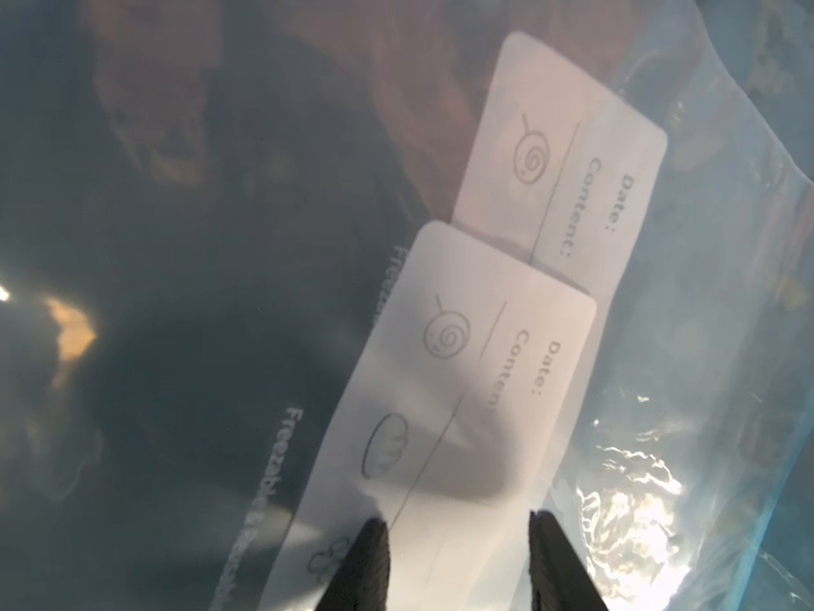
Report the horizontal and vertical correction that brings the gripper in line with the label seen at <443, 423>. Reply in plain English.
Shift 0 cm left and 2 cm up.
